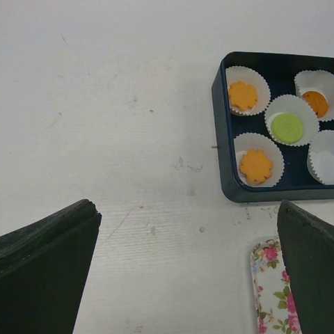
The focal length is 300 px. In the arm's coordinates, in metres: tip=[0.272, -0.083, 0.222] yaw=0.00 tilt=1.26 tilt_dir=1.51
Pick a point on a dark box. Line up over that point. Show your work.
Dark box: pixel (295, 190)
Spot straight below the gripper: (158, 250)
Error right in the picture: about 0.150 m
Error up in the picture: about 0.066 m
Picture right, in the arm's axes = (cos(yaw), sin(yaw)) = (cos(0.00), sin(0.00)) = (1.000, 0.000)
Picture up, in the arm's axes = (-sin(yaw), cos(yaw)) = (0.000, 1.000)
Move = error right * picture right + error up * picture up = 0.150 * (1.000, 0.000) + 0.066 * (0.000, 1.000) = (0.150, 0.066) m
Goal = tip + move = (0.272, -0.083) + (0.150, 0.066) = (0.422, -0.017) m
Distance to move = sqrt(0.150^2 + 0.066^2) = 0.164 m
Lined up before the move (within 0.02 m)? 0.164 >= 0.02, so no
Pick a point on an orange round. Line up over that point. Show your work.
Orange round: pixel (316, 104)
Spot straight below the gripper: (158, 250)
Error right in the picture: about 0.217 m
Error up in the picture: about 0.212 m
Picture right, in the arm's axes = (cos(yaw), sin(yaw)) = (cos(0.00), sin(0.00)) = (1.000, 0.000)
Picture up, in the arm's axes = (-sin(yaw), cos(yaw)) = (0.000, 1.000)
Move = error right * picture right + error up * picture up = 0.217 * (1.000, 0.000) + 0.212 * (0.000, 1.000) = (0.217, 0.212) m
Goal = tip + move = (0.272, -0.083) + (0.217, 0.212) = (0.489, 0.129) m
Distance to move = sqrt(0.217^2 + 0.212^2) = 0.303 m
Lined up before the move (within 0.02 m)? 0.303 >= 0.02, so no
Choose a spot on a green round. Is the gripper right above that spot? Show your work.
Green round: pixel (287, 127)
Spot straight below the gripper: (158, 250)
Error right in the picture: about 0.167 m
Error up in the picture: about 0.168 m
Picture right, in the arm's axes = (cos(yaw), sin(yaw)) = (cos(0.00), sin(0.00)) = (1.000, 0.000)
Picture up, in the arm's axes = (-sin(yaw), cos(yaw)) = (0.000, 1.000)
Move = error right * picture right + error up * picture up = 0.167 * (1.000, 0.000) + 0.168 * (0.000, 1.000) = (0.167, 0.168) m
Goal = tip + move = (0.272, -0.083) + (0.167, 0.168) = (0.439, 0.085) m
Distance to move = sqrt(0.167^2 + 0.168^2) = 0.237 m
Lined up (within 0.02 m)? 0.237 >= 0.02, so no
